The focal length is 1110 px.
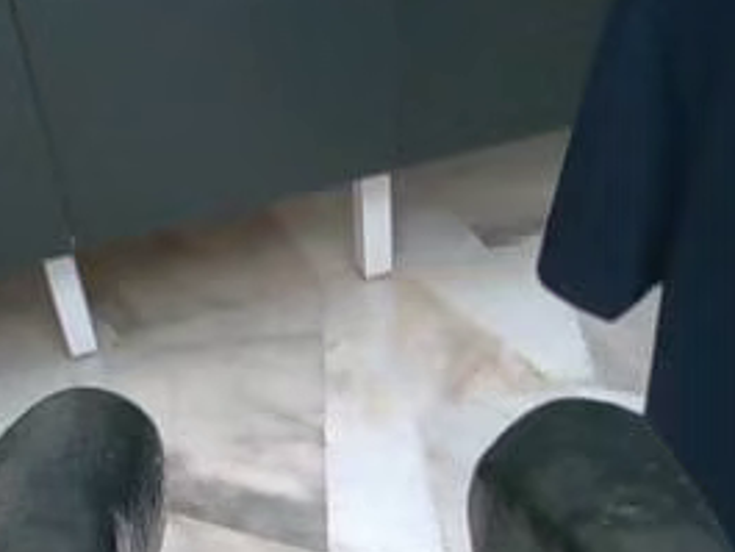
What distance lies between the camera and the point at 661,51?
59.7 centimetres

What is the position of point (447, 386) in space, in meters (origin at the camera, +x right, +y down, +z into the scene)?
(0.090, 0.130, 1.297)

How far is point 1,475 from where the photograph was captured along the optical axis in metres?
0.089

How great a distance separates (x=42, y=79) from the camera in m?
1.041

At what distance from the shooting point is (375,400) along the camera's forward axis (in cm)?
128.6

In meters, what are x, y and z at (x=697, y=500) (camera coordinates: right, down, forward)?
(0.026, 0.018, 0.090)

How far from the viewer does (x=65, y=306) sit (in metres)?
1.304

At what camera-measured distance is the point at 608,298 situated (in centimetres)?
68.3

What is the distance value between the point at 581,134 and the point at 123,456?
0.571 meters

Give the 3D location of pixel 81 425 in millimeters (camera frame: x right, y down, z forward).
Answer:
(-26, 13, 97)

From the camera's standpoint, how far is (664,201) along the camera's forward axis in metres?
0.646

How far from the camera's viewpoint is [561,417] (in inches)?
4.02

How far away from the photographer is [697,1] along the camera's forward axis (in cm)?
57.9
